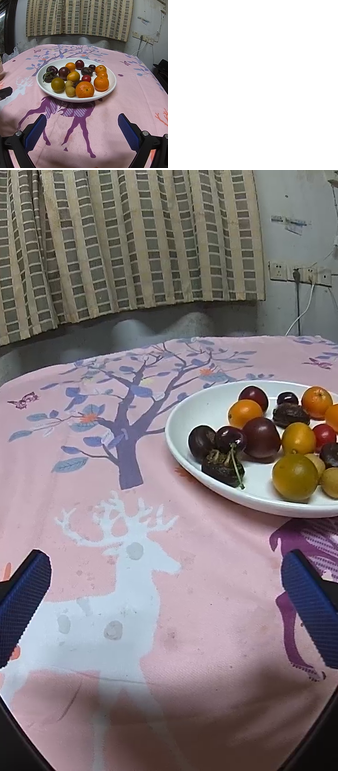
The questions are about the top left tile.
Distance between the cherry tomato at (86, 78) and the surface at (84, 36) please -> 98.6 centimeters
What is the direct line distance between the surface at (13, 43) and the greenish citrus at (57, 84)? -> 173.3 centimeters
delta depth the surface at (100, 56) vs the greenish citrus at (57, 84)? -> 33.2 centimeters
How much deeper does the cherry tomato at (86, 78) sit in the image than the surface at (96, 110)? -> 6.2 centimeters
